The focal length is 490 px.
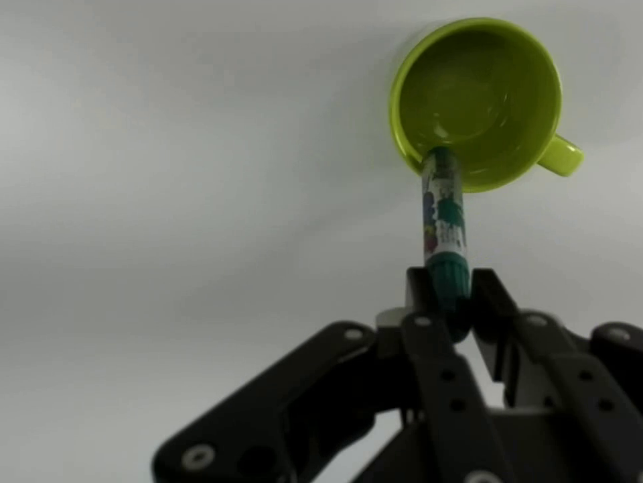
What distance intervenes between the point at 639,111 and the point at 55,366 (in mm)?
519

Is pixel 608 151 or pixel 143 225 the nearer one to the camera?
pixel 608 151

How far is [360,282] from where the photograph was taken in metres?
0.40

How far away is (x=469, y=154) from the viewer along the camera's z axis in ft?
1.02

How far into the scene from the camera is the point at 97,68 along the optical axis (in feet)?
1.15

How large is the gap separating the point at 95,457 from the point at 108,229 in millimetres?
256

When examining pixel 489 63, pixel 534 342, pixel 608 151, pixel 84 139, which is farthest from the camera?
pixel 84 139

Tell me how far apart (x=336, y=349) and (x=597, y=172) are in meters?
0.31

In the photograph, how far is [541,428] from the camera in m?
0.09

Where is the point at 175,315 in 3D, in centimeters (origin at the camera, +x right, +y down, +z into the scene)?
(-12.3, 6.3, 43.0)

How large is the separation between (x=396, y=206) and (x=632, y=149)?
171 mm

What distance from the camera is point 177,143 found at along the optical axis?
36.5cm

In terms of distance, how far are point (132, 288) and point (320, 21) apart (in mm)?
260

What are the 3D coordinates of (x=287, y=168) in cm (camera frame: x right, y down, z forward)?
(-2.4, -5.3, 36.5)

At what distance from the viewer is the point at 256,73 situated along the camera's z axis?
33.9 centimetres

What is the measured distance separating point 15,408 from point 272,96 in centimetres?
39.2

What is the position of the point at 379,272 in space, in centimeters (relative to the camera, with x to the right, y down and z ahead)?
(4.7, 2.5, 39.2)

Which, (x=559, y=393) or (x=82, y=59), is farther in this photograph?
(x=82, y=59)

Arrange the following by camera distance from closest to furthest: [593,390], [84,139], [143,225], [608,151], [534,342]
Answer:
[593,390] < [534,342] < [608,151] < [84,139] < [143,225]

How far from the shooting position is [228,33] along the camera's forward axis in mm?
330

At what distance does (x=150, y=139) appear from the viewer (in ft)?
1.20

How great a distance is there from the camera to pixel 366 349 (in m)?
0.12

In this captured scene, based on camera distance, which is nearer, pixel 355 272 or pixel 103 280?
pixel 355 272
